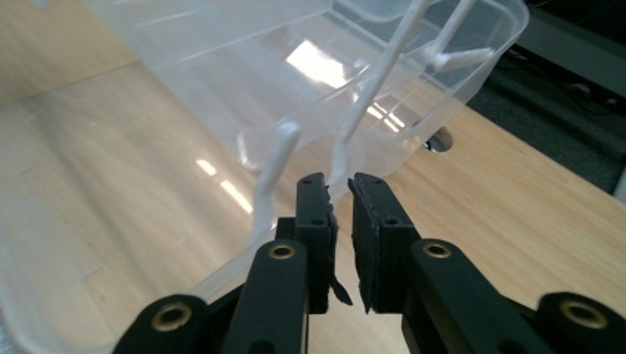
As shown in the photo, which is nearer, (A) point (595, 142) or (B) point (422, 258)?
(B) point (422, 258)

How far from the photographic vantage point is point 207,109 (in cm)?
33.7

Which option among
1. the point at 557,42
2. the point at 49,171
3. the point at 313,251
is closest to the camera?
the point at 313,251

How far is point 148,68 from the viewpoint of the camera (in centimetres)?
36.7

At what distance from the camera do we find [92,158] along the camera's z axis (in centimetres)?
28.7

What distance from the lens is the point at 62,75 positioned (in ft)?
1.13

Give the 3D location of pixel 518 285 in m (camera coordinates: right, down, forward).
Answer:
(0.176, 0.093, 0.272)

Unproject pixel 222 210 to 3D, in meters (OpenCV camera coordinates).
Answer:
(-0.077, 0.028, 0.273)

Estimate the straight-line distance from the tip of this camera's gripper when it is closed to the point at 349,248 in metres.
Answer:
0.17

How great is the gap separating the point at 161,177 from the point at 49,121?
0.13 m

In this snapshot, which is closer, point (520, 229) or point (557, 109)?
point (520, 229)

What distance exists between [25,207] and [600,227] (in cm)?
52.2

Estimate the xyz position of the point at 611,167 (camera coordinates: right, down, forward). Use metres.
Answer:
(1.273, -0.042, 1.355)

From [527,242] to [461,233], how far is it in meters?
0.07

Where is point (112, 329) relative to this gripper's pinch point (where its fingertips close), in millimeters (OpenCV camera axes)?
(-141, 95, 99)

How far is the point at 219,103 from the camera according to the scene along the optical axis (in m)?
0.34

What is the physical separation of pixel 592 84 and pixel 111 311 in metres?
2.15

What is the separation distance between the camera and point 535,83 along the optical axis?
1.67 m

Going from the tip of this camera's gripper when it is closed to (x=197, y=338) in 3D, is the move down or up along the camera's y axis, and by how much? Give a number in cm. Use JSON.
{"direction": "down", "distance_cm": 1.9}

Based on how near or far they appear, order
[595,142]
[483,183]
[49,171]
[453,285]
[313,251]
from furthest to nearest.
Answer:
1. [595,142]
2. [483,183]
3. [49,171]
4. [313,251]
5. [453,285]

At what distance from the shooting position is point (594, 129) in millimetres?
1499

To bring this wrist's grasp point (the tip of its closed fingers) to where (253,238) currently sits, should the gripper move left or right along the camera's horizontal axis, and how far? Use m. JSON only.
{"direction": "left", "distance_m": 0.056}

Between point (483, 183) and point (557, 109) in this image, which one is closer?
point (483, 183)

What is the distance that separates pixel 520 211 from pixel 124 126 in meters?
0.40

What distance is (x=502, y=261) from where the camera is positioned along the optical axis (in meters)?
0.28

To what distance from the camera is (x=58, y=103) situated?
320 millimetres

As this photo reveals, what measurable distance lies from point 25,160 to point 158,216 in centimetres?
13.3
